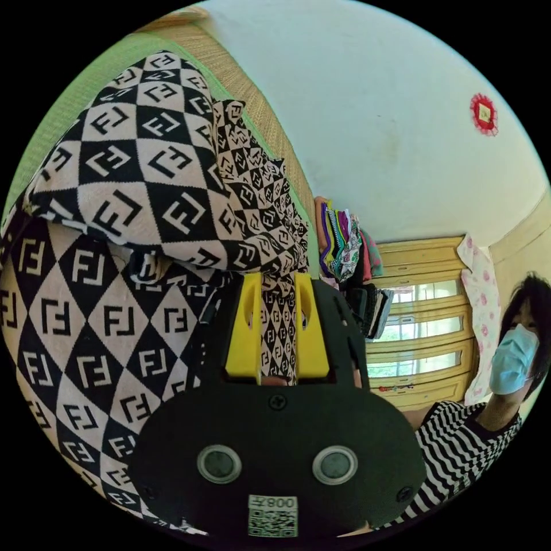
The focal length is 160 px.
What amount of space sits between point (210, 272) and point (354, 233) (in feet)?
2.720

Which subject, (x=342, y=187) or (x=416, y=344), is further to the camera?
(x=416, y=344)

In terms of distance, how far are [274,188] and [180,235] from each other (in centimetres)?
28.6

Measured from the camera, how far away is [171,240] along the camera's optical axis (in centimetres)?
8.5

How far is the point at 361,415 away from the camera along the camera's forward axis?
4.0 centimetres

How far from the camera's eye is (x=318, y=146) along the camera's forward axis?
541 mm

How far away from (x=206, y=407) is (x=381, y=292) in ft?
4.444

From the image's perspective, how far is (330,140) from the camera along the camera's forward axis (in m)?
0.505

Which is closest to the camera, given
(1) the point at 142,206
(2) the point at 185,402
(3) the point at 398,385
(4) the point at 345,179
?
(2) the point at 185,402

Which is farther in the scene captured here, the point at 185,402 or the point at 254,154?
the point at 254,154

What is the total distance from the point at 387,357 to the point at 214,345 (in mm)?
1779

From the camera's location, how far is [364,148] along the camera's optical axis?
1.689ft

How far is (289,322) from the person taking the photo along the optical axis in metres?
0.348

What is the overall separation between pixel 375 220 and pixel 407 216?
0.297 metres

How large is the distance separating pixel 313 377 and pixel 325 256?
80.8 centimetres

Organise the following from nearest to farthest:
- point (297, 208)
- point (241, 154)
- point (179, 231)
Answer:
point (179, 231) < point (241, 154) < point (297, 208)

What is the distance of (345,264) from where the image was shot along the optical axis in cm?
75.6

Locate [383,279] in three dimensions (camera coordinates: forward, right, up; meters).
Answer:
(1.422, 1.047, 0.004)

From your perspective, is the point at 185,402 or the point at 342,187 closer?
the point at 185,402

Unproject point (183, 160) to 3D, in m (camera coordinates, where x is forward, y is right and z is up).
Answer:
(0.080, -0.065, 0.081)

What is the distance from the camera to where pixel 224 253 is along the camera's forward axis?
12.1cm

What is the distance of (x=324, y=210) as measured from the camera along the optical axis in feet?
2.798

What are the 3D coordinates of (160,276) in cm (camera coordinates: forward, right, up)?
(9.8, -8.5, 0.2)
